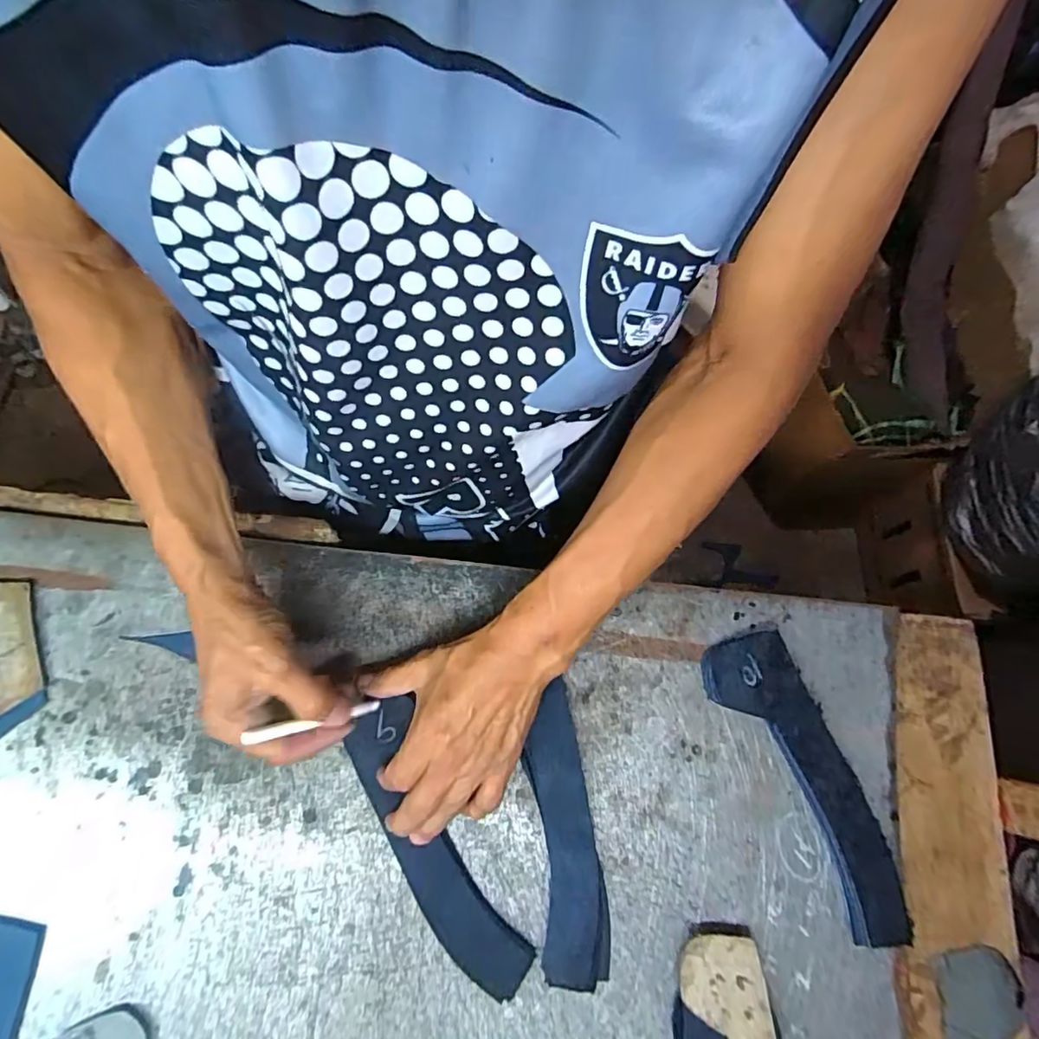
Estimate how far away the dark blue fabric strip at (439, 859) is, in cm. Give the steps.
Edge pixels: (371, 713), (510, 999)
Real size ≈ 22.7 cm
Apparent size = √((510 - 371)² + (999 - 713)²) = 318 px
Focal length ≈ 550 px
Depth = focal length · real size / apparent size = 550 · 22.7 / 318 = 39.3 cm
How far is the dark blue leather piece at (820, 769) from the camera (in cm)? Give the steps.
Edge pixels: (730, 638), (897, 947)
Real size ≈ 26.4 cm
Apparent size = √((897 - 730)² + (947 - 638)²) = 351 px
Depth = focal length · real size / apparent size = 550 · 26.4 / 351 = 41.4 cm
